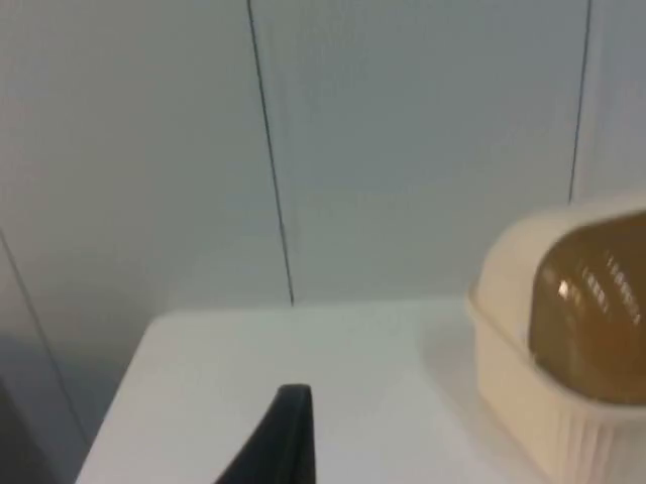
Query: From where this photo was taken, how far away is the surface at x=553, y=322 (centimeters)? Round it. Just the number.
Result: 54
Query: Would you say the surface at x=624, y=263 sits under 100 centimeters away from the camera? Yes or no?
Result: yes
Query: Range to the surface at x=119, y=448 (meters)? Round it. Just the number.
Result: 0.68
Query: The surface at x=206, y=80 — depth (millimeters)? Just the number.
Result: 769
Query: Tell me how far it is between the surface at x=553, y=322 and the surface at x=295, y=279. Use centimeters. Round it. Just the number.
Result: 45
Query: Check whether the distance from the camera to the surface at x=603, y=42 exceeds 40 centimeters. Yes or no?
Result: yes
